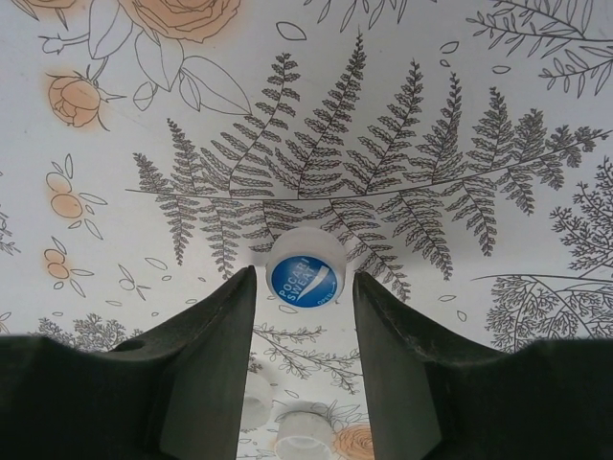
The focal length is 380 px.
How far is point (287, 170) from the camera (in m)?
0.133
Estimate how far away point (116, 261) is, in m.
0.161
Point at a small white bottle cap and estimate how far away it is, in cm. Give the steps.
Location: (307, 263)
Endpoints: (266, 267), (346, 267)
Span in the image = 346 - 266 = 80 px
Actual span: about 3.0 cm
Distance = focal length * actual span / span in the image = 380 * 3.0 / 80 = 14.2 cm
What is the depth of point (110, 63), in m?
0.119
